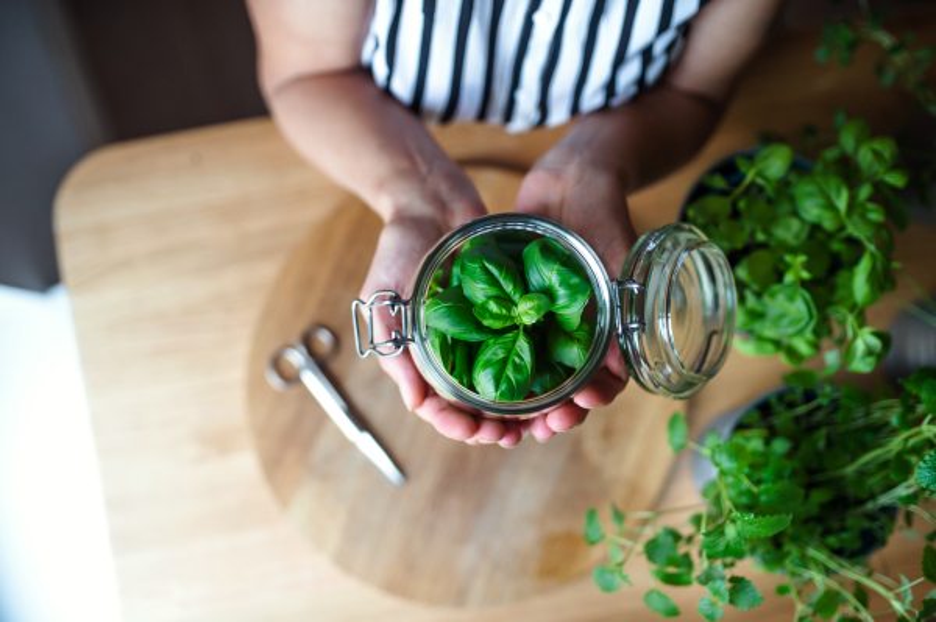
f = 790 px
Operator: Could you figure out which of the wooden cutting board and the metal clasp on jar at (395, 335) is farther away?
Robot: the wooden cutting board
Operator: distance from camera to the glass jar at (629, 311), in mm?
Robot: approximately 411 mm
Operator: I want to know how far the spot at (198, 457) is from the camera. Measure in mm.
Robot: approximately 614 mm
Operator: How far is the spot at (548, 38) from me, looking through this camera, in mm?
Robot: approximately 512 mm
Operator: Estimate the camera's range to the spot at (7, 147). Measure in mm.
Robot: approximately 761 mm
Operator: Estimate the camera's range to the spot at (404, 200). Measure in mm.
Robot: approximately 504 mm
